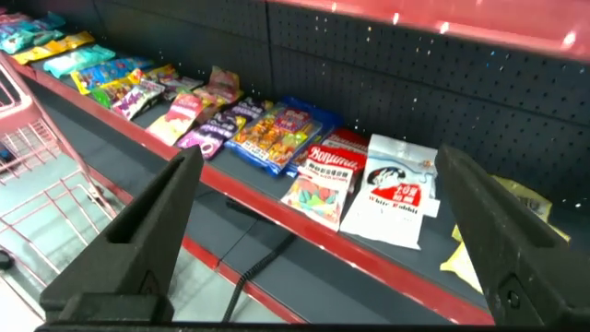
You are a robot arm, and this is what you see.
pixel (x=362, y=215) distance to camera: 22.4 inches.
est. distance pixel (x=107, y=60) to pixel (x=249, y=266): 35.2 inches.
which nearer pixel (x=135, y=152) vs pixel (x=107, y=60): Pixel (x=107, y=60).
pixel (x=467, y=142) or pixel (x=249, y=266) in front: Pixel (x=467, y=142).
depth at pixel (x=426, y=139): 26.9 inches.
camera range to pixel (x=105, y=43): 48.2 inches.
